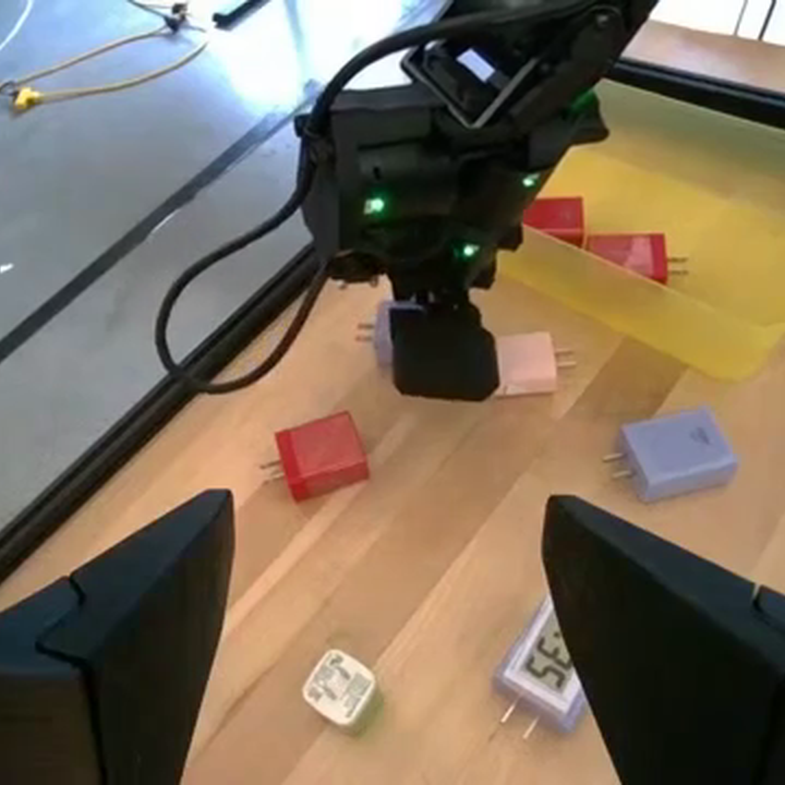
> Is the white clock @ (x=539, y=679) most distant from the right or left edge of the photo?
left
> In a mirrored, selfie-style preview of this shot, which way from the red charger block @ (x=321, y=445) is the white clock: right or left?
left
